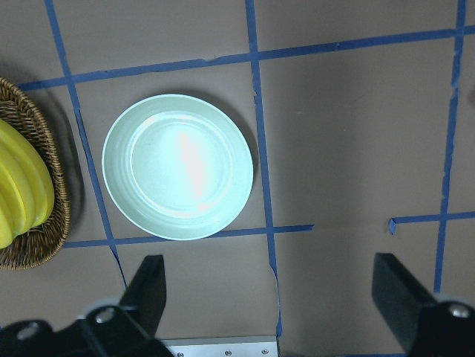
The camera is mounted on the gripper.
Forward distance along the approach axis, fingertips to the plate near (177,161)? (in millimetres) A rough figure will do.
Answer:
306mm
need to line the fingers up with the plate, which way, left or right?
Answer:
Left
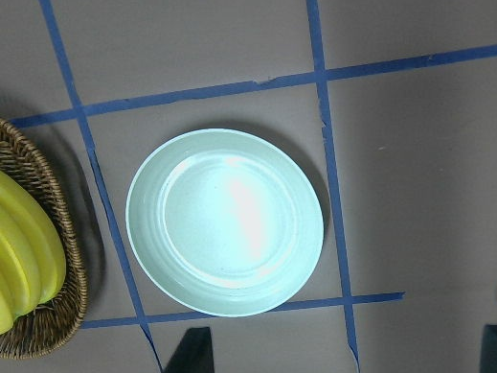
Forward distance along the approach axis, fingertips to the plate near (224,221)? (in millimetres) A rough figure will do.
Answer:
300mm
need to line the fingers up with the plate, which way, left or right?
Answer:
Left
